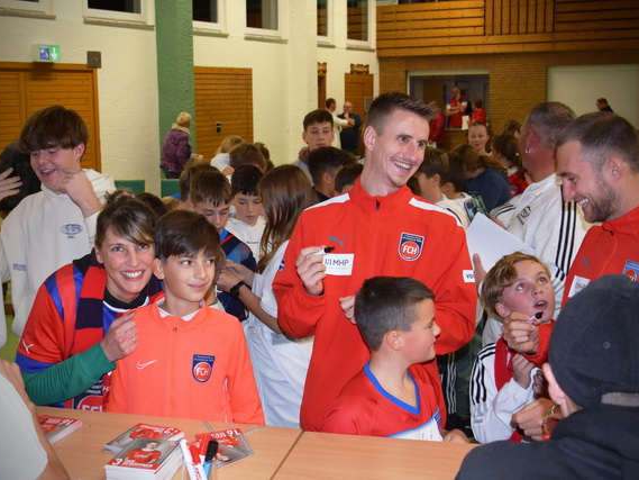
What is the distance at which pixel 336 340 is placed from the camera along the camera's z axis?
9.54 feet

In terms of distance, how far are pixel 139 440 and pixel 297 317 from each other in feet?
2.57

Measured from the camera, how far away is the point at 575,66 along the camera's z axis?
17297 mm

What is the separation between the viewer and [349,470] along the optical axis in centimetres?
222

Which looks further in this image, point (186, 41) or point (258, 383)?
point (186, 41)

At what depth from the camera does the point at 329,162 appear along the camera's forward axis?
513cm

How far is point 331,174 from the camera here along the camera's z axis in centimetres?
512

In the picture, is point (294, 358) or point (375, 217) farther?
point (294, 358)

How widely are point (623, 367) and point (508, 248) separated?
2.69 meters

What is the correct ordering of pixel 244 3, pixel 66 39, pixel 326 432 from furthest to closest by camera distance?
pixel 244 3
pixel 66 39
pixel 326 432

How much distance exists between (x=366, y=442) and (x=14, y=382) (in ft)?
3.87

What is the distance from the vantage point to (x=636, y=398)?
1206 mm

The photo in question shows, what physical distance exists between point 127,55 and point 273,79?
461cm

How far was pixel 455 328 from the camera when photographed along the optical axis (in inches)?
110

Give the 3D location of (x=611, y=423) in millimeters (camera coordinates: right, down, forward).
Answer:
(493, 309, 1162)

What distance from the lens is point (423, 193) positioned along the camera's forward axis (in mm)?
5045

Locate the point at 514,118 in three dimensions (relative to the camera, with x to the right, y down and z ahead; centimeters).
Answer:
(512, -318, 1806)

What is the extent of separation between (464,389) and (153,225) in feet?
9.44

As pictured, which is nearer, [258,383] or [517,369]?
[517,369]

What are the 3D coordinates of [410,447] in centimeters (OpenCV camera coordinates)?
(31, 72, 237)

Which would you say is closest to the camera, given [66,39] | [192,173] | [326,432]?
[326,432]

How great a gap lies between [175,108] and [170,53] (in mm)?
948

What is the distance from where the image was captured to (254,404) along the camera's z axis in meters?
2.79
